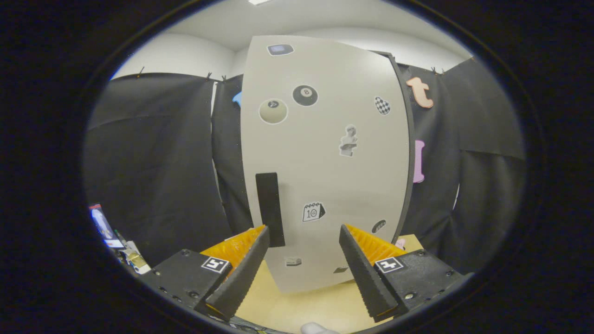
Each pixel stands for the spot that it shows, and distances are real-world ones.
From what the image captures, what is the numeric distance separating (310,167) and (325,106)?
0.398ft

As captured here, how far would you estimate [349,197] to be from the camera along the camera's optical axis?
10.81 inches

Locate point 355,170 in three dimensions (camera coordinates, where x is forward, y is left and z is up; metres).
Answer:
(0.267, -0.098, 0.005)

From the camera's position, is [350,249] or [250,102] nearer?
[350,249]

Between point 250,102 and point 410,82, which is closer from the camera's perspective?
point 250,102

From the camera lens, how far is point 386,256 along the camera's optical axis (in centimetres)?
8.1

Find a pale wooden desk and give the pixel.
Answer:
(297, 306)

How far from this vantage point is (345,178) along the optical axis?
264 millimetres

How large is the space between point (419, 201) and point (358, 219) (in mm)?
894

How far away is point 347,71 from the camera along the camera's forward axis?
227mm

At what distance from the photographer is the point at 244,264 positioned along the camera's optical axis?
81mm

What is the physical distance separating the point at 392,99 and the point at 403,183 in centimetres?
23.4

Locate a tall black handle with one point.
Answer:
(269,208)

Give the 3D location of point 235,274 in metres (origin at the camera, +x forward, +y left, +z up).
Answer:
(0.066, 0.040, -0.071)

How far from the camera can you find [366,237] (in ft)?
0.379

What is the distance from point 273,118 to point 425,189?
109.7cm

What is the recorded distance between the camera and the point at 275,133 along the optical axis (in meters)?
0.221

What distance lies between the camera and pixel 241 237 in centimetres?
11.9

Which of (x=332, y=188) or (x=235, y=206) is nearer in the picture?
(x=332, y=188)

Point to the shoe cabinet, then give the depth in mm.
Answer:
(325, 153), 246 mm
